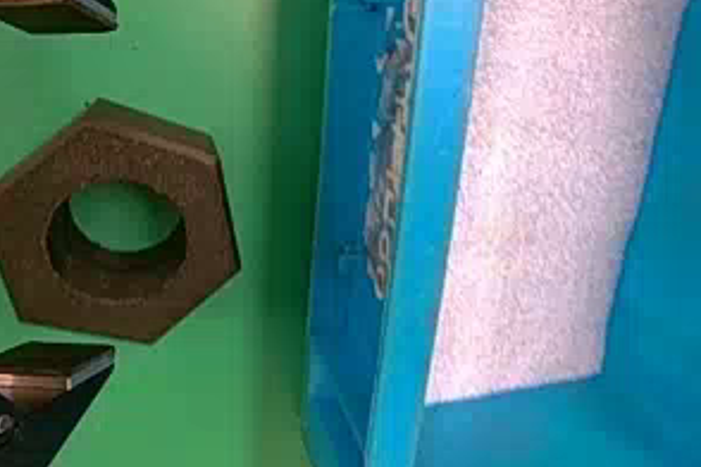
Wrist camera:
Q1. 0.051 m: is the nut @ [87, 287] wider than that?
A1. yep

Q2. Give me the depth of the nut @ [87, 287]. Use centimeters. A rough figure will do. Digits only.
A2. 21

